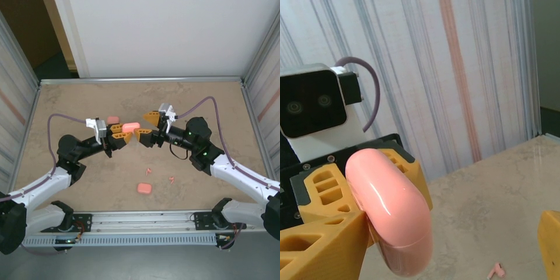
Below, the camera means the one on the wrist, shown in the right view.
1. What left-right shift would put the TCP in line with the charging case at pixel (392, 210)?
left 23 mm
